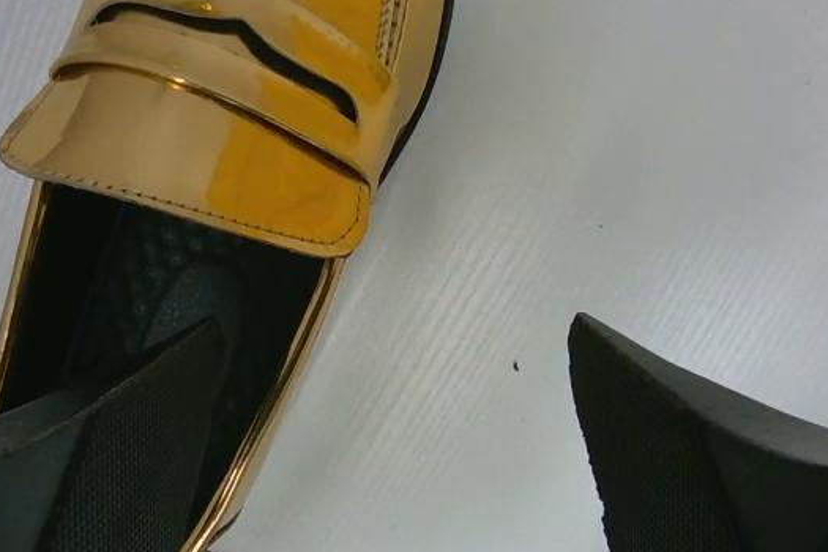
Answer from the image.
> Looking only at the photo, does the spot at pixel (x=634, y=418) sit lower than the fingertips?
yes
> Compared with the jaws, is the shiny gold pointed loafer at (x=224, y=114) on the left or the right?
left
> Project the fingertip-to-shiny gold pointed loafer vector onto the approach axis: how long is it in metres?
0.026 m
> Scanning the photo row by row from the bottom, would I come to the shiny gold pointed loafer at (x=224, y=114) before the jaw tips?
no
